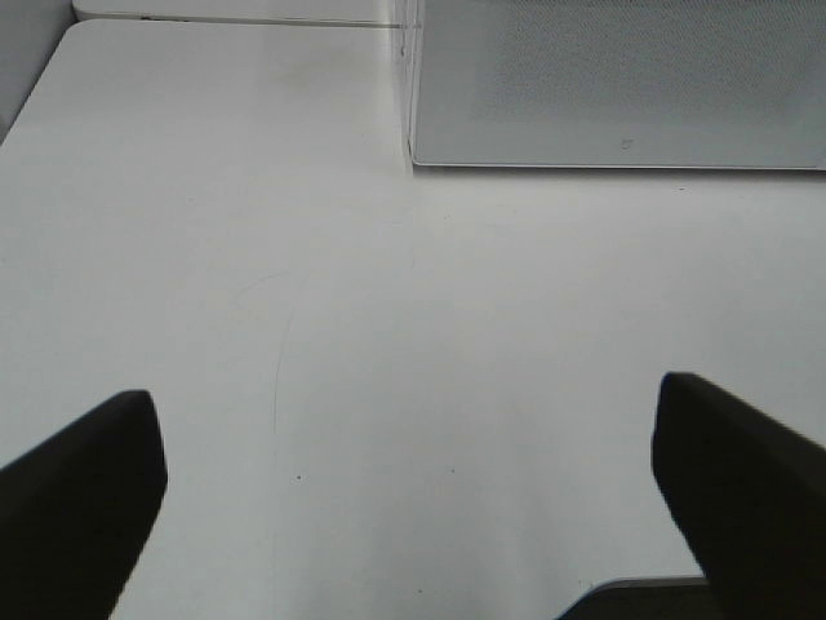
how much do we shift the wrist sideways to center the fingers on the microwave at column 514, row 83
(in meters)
right by 0.083 m
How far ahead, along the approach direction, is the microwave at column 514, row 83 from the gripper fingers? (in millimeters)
396 mm
